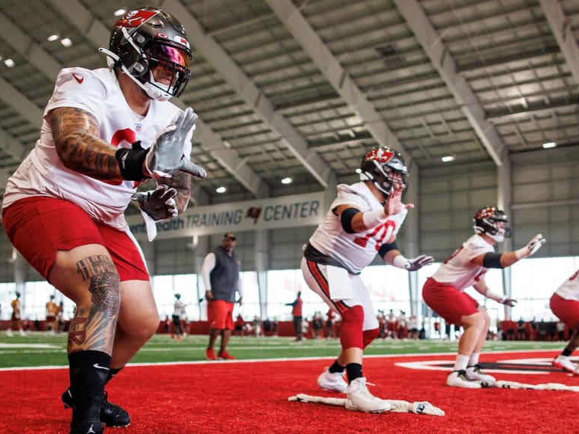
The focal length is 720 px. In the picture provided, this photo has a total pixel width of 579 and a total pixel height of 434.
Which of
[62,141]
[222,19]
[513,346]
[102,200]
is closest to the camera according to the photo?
[62,141]

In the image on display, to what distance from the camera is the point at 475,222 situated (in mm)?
8289

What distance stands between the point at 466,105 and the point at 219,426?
29123mm

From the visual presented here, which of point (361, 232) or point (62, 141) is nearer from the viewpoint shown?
point (62, 141)

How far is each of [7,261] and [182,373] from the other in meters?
54.4

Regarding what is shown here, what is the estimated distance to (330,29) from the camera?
29868mm

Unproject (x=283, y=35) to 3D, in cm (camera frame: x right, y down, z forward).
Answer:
(-27, -782, 3080)

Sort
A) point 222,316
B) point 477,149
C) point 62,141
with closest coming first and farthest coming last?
1. point 62,141
2. point 222,316
3. point 477,149

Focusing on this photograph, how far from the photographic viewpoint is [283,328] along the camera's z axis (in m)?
43.2

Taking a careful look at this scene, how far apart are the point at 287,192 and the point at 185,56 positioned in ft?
137

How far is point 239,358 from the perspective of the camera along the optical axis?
42.4ft

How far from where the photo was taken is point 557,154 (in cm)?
3647

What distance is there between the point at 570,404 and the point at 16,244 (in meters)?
4.26

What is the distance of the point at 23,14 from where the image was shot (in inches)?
1277

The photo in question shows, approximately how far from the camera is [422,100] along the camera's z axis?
111 ft

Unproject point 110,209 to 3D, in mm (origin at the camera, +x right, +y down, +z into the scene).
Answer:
(-874, -39, 3530)

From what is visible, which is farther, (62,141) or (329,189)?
(329,189)

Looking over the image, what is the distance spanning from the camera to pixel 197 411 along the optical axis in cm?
483

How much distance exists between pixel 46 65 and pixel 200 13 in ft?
27.8

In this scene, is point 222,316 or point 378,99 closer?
point 222,316

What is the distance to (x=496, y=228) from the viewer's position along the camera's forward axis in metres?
8.27

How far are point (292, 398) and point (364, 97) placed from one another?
1140 inches

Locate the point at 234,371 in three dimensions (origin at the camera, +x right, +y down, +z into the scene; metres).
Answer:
(-0.70, 1.96, 9.14)
